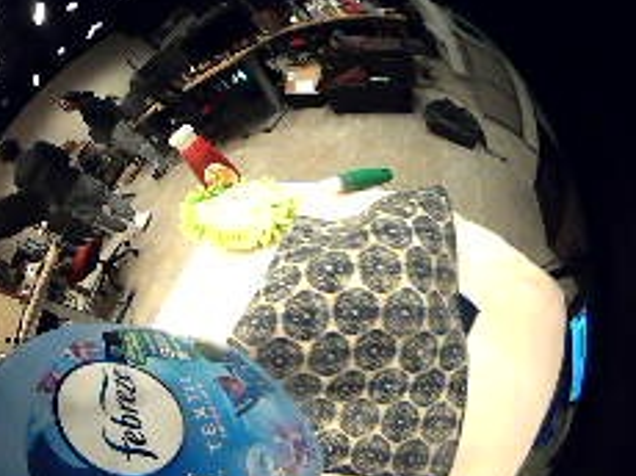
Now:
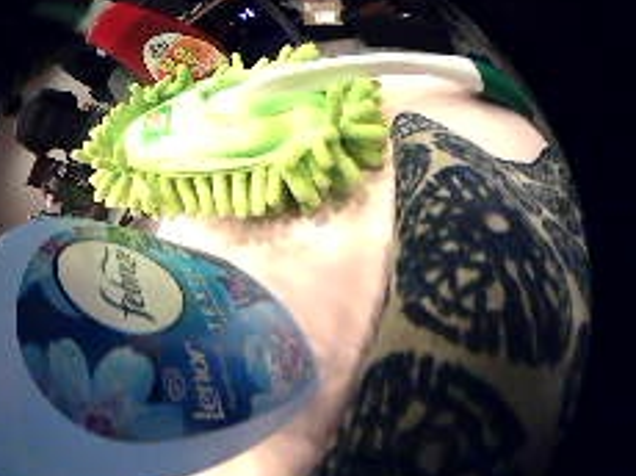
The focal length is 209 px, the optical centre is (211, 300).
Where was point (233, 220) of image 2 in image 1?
[237, 253]
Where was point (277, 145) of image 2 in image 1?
[253, 229]
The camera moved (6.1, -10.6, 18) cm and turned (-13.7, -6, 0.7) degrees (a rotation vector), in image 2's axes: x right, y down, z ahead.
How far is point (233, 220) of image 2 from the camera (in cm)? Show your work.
In image 1: (237, 253)
Lens distortion: small
With the camera's turn undone = (237, 253) rotated by (13.7, 6, -0.7) degrees = (262, 194)
Shift in x = 262 - 233 = 29 px
Pixels from centre = 262 - 211 = 51 px
Depth = (focal length · move right - pixels from centre · move ahead) / shift = (209 · 6.1 - 51 · 18) / 29 = (1274.9 - 918) / 29 = 356.9 / 29 = 12.3 cm
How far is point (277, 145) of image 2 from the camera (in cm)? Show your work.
In image 1: (253, 229)
Lens distortion: too large to triangulate
Estimated depth ≈ 7.2 cm
